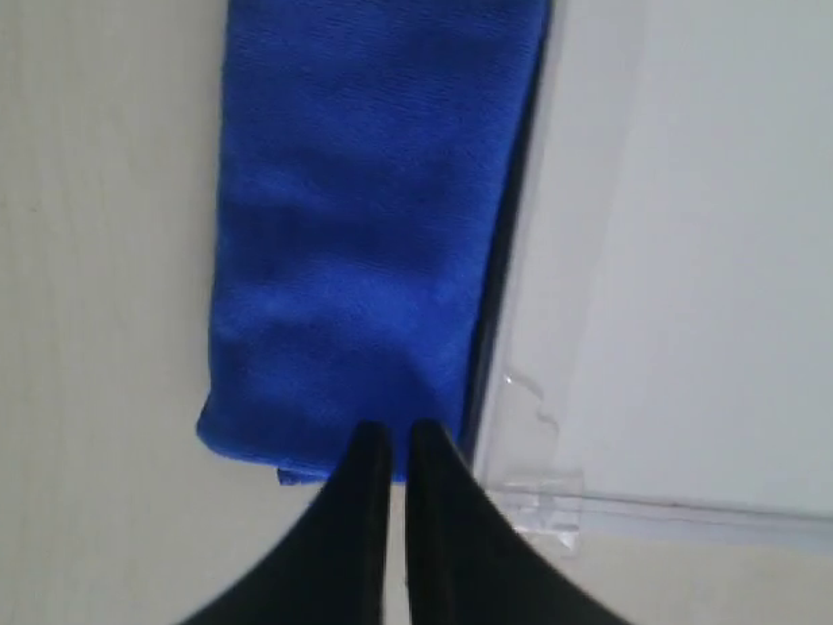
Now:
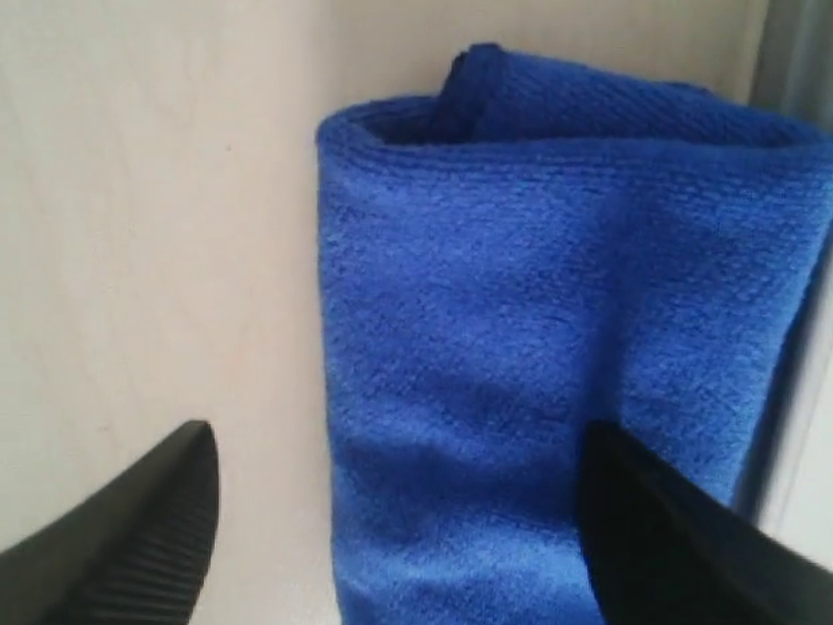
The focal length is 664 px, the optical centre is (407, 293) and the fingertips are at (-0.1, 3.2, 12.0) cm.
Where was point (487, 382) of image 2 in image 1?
[333, 150]
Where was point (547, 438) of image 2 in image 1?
[372, 196]
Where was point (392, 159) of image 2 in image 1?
out of view
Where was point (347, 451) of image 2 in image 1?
[230, 211]
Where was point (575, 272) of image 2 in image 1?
[392, 65]
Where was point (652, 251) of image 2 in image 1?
[437, 52]
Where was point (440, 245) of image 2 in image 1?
[307, 38]
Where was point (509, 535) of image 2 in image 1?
[346, 272]
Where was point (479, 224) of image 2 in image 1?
[333, 23]
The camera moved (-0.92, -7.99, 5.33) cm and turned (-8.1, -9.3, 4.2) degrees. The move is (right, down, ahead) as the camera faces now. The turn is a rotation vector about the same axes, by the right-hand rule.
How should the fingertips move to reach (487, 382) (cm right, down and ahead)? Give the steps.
In image 1: (333, 150)
Lens distortion: small
Corrected for the turn = (333, 150) rotated by (8.1, 9.3, -4.2) degrees = (426, 51)
Shift in y = 51 - 382 = -331 px
Pixels from centre = 51 - 293 = -242 px
Depth = (focal length × move down - pixels from centre × move ahead) / shift = (664 × (-7.99) - (-242) × 5.33) / (-331) = (-5305.36 - (-1289.86)) / (-331) = -4015.5 / (-331) = 12.1 cm
Right of the camera = (x - centre x) × depth / focal length = (487 - 407) × 12.1 / 664 = 1.5 cm
Down from the camera = (y - centre y) × depth / focal length = (382 - 293) × 12.1 / 664 = 1.6 cm
Offset = (right, down, depth) - fingertips = (1.5, 1.6, 12.1) - (-0.1, 3.2, 12.0) = (1.6, -1.6, 0.1) cm
Between the fingers? maybe
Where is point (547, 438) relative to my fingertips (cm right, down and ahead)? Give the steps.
In image 1: (372, 196)
Lens distortion: small
Corrected for the turn = (372, 196) rotated by (8.1, 9.3, -4.2) degrees = (470, 96)
Shift in y = 96 - 438 = -342 px
Pixels from centre = 96 - 293 = -197 px
Depth = (focal length × move down - pixels from centre × move ahead) / shift = (664 × (-7.99) - (-197) × 5.33) / (-342) = (-5305.36 - (-1050.01)) / (-342) = -4255.35 / (-342) = 12.4 cm
Right of the camera = (x - centre x) × depth / focal length = (547 - 407) × 12.4 / 664 = 2.6 cm
Down from the camera = (y - centre y) × depth / focal length = (438 - 293) × 12.4 / 664 = 2.7 cm
Offset = (right, down, depth) - fingertips = (2.6, 2.7, 12.4) - (-0.1, 3.2, 12.0) = (2.7, -0.5, 0.4) cm
Between the fingers? maybe
